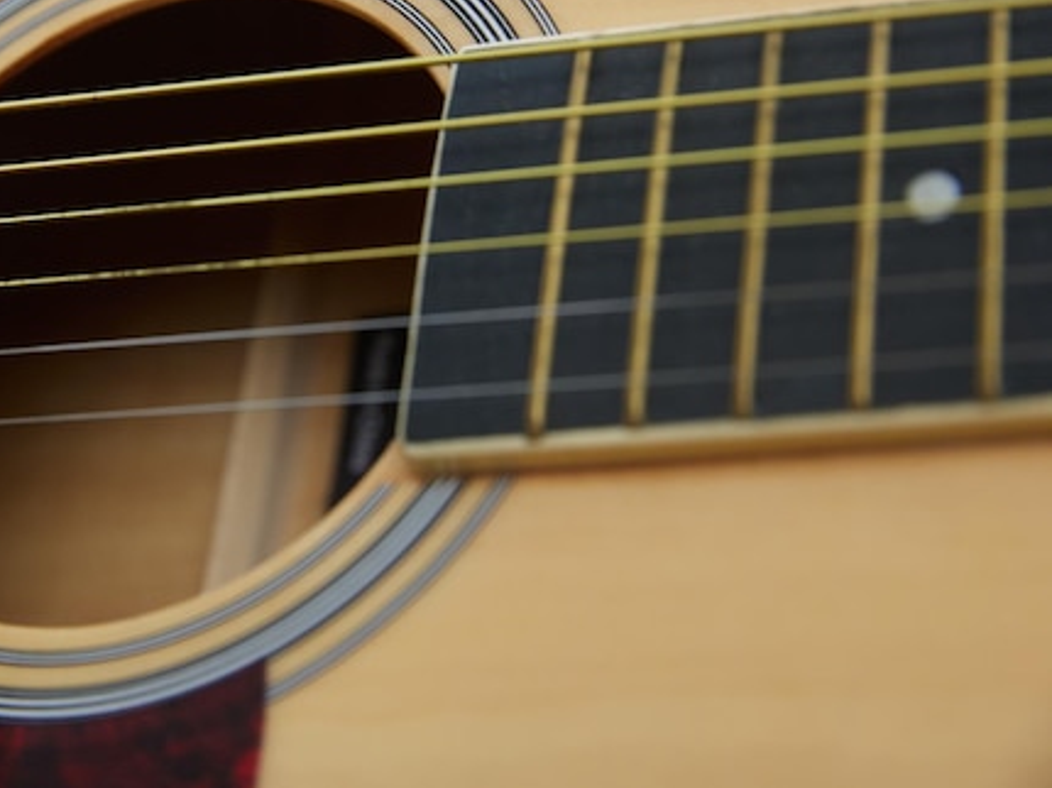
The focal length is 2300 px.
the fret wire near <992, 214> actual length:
4.7 centimetres
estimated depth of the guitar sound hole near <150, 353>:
38.8 centimetres
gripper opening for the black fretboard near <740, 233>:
5.4 centimetres
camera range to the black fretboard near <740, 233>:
29.4 centimetres
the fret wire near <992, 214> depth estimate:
28.3 centimetres
